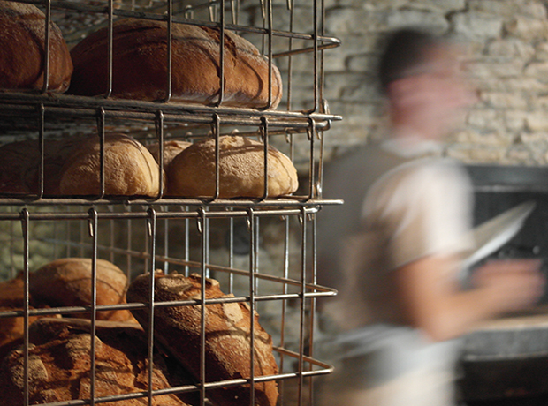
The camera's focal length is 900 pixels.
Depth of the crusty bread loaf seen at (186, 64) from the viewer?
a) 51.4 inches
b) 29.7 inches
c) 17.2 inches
a
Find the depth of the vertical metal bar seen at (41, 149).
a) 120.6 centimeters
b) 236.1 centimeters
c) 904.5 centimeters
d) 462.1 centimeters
a
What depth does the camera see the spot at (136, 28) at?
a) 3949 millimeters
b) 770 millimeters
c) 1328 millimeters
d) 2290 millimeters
c
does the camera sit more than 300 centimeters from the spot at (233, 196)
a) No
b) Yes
a
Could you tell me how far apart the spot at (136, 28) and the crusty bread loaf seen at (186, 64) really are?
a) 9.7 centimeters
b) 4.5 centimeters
a
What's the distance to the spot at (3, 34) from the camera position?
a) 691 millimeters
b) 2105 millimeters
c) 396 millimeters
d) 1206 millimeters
d
